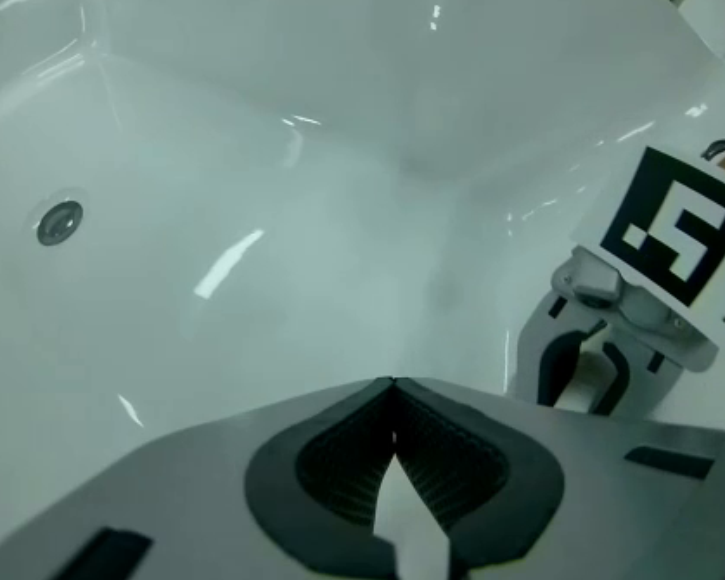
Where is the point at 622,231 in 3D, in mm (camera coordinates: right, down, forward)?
(128, -25, 91)

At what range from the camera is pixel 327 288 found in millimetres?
294

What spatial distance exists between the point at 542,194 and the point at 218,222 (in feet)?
1.457

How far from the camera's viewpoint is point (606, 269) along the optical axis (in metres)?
0.101

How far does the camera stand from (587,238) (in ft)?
0.353

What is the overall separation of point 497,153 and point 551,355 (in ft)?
1.032

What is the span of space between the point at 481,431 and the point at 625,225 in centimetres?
12.0

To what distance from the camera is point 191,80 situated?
33.4 cm

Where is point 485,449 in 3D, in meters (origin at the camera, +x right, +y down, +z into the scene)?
(0.031, 0.044, 0.061)

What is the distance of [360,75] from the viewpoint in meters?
0.304

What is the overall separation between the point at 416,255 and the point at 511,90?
273 mm

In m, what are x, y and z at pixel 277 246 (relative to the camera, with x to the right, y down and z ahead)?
(-0.098, -0.048, 0.292)

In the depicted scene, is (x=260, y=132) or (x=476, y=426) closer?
(x=476, y=426)

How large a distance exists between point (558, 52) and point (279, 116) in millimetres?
421

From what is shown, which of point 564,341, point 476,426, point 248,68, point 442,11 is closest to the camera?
point 476,426

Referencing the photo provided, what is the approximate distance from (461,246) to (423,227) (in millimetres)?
62

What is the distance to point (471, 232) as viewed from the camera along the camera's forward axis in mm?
359

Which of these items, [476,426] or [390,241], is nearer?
[476,426]

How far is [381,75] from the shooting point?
0.975ft

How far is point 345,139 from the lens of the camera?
358 millimetres

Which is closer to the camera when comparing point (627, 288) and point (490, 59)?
point (627, 288)

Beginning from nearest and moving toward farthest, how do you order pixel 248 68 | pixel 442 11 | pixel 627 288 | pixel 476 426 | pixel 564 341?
pixel 476 426 → pixel 627 288 → pixel 564 341 → pixel 442 11 → pixel 248 68

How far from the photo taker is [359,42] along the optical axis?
10.71 inches
